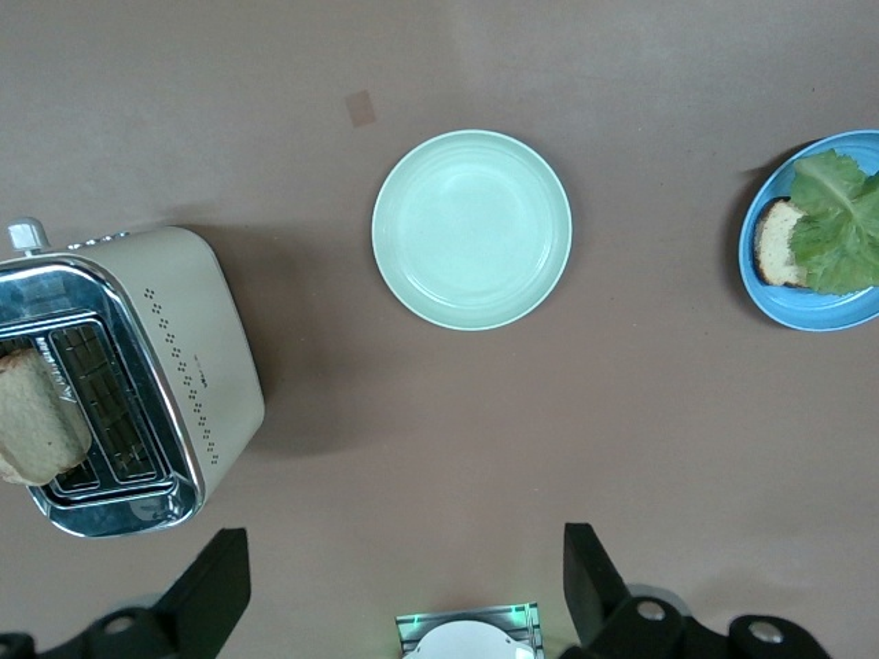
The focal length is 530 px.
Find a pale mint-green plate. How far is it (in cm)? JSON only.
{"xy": [471, 218], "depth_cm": 54.1}
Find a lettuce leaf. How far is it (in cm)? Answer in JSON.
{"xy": [834, 240], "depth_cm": 50.8}
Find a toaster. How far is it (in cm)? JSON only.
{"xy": [129, 316], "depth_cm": 40.4}
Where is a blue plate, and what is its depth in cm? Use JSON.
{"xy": [798, 308], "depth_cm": 56.1}
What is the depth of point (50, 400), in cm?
42.6
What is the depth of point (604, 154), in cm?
52.5
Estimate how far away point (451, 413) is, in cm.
62.4
